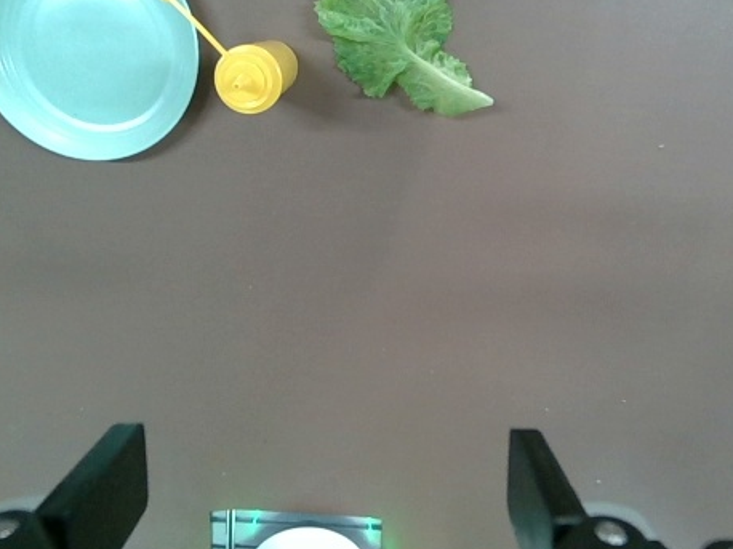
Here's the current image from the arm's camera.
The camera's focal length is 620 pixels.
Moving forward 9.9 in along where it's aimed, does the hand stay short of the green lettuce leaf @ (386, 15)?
yes
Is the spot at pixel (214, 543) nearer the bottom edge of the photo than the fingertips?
yes
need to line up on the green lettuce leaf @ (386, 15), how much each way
right 1 in, up 8 in
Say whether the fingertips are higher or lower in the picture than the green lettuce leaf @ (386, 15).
lower
